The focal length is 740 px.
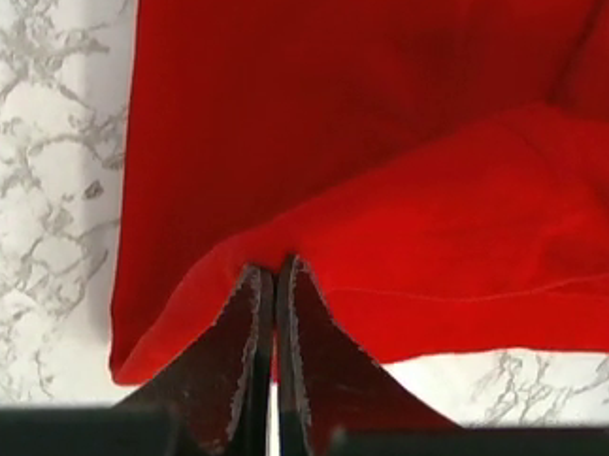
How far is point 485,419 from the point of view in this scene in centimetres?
38.0

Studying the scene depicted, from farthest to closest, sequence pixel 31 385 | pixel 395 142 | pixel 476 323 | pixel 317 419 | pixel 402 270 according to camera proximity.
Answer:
pixel 476 323, pixel 31 385, pixel 395 142, pixel 402 270, pixel 317 419

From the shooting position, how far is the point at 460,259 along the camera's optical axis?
194 mm

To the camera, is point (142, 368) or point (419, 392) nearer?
point (142, 368)

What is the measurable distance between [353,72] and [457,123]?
4.7cm

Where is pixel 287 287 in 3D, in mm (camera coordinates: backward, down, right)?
(-127, 10, -3)

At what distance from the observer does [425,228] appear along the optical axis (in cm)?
18.7

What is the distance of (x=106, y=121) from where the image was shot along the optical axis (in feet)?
0.816

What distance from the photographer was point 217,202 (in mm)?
270

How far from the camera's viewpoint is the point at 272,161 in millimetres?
267

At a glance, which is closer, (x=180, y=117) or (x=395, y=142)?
(x=180, y=117)

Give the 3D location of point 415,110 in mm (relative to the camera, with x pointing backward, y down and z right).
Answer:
(-269, -43, 41)

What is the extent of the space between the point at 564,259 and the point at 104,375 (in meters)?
0.186

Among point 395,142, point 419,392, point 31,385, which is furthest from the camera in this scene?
point 419,392

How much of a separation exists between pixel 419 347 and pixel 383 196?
159 millimetres

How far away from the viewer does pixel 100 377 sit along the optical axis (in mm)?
301

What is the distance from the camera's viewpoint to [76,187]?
0.257 meters

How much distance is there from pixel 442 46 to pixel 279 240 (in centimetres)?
13.1

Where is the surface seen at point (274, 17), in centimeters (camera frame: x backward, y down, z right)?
(-24.3, -7.0, -1.0)

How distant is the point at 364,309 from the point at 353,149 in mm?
66

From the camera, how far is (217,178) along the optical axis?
10.47 inches

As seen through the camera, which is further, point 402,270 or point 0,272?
point 0,272

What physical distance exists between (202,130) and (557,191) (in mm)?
120
